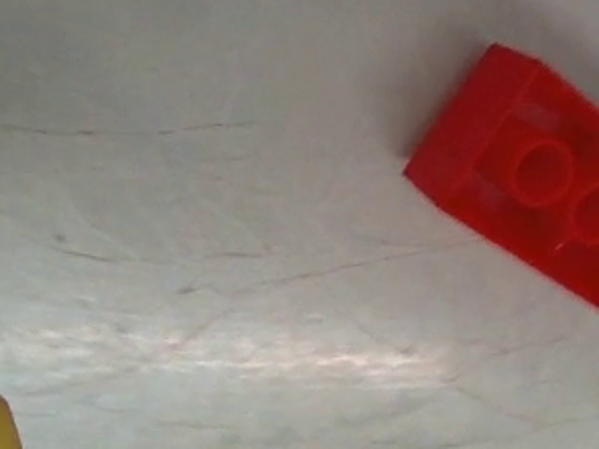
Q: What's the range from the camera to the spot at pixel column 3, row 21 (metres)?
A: 0.133 meters.
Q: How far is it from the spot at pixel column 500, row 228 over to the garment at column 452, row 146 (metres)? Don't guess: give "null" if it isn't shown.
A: null
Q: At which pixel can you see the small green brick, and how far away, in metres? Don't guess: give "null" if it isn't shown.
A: null
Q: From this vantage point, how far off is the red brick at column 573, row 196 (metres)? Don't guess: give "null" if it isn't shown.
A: 0.145 meters.
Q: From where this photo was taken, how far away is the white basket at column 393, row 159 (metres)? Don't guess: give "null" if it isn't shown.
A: null
